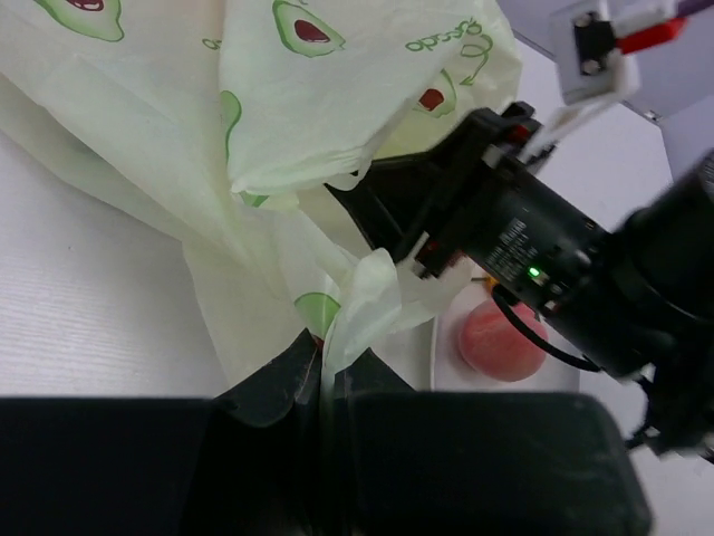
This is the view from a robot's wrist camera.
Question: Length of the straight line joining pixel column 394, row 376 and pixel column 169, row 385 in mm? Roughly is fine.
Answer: That's roughly 243 millimetres.

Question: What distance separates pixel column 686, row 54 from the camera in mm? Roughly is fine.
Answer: It's roughly 711 millimetres from the lens.

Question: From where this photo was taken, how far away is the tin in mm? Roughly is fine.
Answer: This image doesn't seem to have a tin in it.

